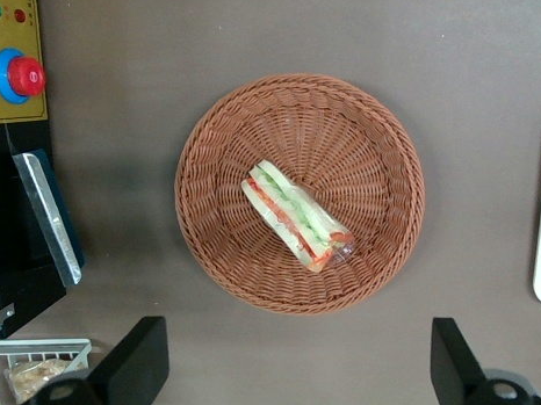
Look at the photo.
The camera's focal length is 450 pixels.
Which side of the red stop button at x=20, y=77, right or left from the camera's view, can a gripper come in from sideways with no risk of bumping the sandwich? left
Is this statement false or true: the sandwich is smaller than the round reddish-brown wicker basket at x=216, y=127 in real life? true
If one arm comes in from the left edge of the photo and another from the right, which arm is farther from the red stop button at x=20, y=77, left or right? right
